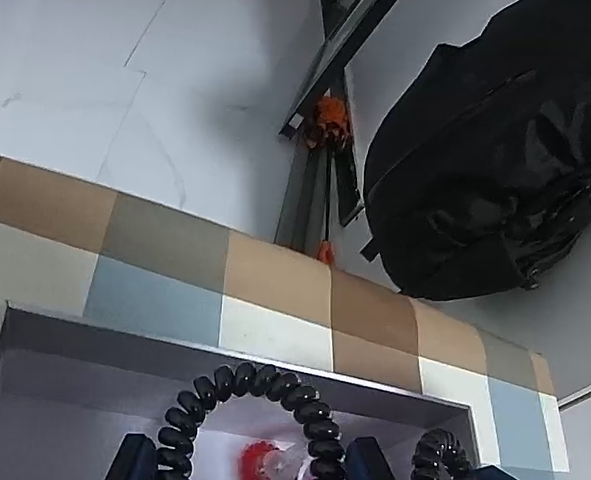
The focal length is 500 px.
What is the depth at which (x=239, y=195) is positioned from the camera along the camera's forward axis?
0.943 metres

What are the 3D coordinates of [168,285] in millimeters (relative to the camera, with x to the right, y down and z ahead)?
(-59, 20, 227)

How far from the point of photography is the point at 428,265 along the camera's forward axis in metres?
0.524

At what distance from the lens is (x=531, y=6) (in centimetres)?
45.0

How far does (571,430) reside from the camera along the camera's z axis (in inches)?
19.91

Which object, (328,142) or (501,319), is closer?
(501,319)

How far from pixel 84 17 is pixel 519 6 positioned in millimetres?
1000

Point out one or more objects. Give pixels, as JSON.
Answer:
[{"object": "black spiral coil hair band", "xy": [249, 476]}]

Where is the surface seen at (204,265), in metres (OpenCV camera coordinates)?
(-0.045, 0.012, 0.245)

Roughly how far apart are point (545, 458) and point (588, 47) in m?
0.349

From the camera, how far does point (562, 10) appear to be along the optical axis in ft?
1.348

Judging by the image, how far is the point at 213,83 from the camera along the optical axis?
3.754ft

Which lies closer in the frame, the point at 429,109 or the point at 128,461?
the point at 128,461

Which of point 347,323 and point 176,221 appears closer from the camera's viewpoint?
point 176,221

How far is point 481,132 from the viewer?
17.94 inches

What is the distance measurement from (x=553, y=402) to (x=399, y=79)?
0.844 metres

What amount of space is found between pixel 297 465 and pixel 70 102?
885 millimetres

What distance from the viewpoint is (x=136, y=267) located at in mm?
224
